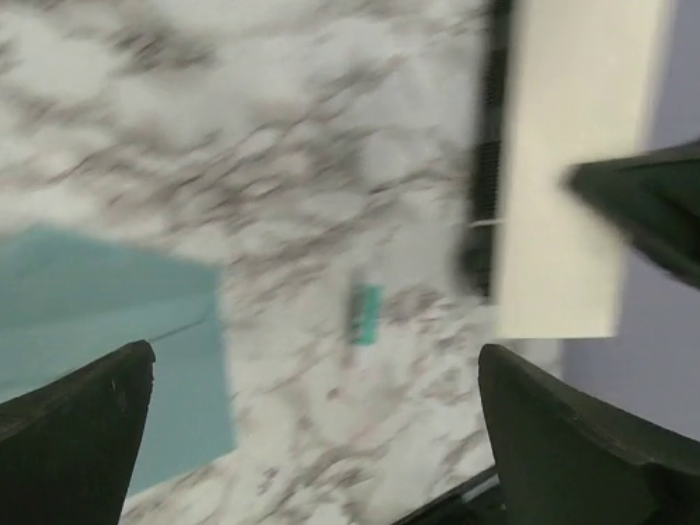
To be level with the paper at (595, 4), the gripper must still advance 6.6 in.
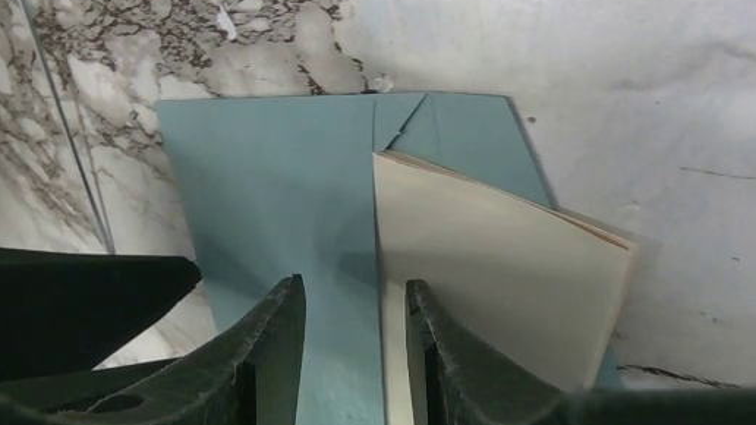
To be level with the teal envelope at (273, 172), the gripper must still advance 1.5 in.
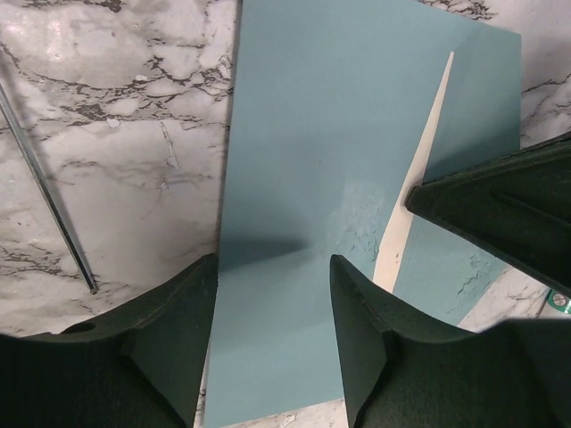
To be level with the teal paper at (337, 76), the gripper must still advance 2.1 in.
